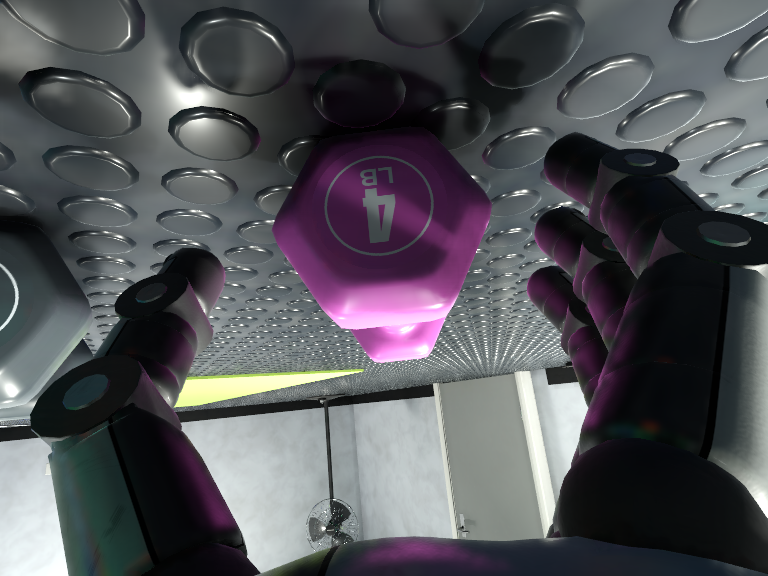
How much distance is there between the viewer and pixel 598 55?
118 millimetres

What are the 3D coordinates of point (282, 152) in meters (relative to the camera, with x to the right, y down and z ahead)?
(-0.036, -0.048, 0.145)

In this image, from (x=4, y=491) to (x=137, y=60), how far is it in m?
4.396

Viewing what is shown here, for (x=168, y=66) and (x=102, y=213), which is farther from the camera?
(x=102, y=213)

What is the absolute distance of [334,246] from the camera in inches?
4.67

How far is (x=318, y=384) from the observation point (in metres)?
1.658

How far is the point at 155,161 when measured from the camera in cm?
14.4

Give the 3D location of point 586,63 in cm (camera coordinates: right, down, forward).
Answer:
(5.9, -6.6, 12.0)

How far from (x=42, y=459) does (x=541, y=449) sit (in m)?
3.765

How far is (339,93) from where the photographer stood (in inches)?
4.69

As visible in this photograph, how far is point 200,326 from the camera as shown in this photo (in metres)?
0.118

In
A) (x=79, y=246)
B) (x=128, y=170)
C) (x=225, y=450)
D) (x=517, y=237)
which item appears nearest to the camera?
(x=128, y=170)

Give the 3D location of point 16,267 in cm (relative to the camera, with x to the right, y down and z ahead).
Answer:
(-14.2, -0.8, 15.8)

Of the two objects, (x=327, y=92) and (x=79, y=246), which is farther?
(x=79, y=246)

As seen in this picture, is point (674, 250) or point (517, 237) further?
point (517, 237)

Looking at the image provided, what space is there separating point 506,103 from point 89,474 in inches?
5.64

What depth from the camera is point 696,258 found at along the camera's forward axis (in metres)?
0.065

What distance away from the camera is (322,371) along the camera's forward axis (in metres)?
1.034

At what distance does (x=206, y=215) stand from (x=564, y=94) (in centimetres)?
15.0

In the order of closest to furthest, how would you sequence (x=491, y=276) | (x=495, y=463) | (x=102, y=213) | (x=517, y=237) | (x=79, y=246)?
(x=102, y=213), (x=79, y=246), (x=517, y=237), (x=491, y=276), (x=495, y=463)

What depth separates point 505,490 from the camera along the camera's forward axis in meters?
2.628

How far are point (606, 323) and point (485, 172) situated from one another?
9.8cm

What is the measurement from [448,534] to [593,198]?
371.7 centimetres
